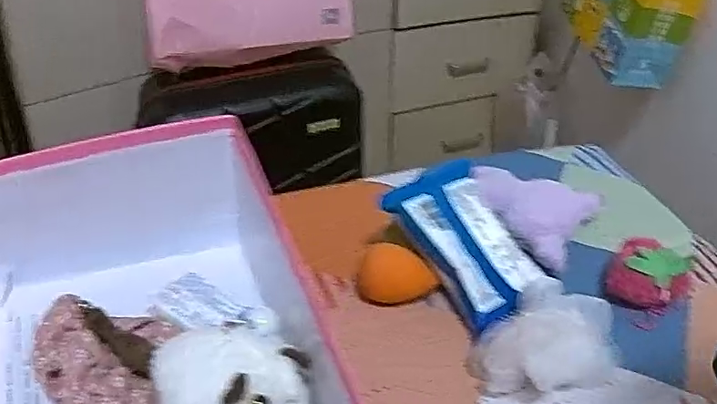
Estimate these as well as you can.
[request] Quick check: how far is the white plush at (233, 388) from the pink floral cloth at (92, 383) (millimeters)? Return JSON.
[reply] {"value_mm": 97}
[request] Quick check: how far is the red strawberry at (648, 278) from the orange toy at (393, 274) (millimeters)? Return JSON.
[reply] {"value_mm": 178}
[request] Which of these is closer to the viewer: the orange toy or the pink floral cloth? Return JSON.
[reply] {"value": "pink floral cloth"}
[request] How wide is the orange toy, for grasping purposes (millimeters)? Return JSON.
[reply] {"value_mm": 54}
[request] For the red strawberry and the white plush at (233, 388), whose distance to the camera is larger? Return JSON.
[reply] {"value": "red strawberry"}
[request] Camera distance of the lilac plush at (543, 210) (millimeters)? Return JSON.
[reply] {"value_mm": 509}
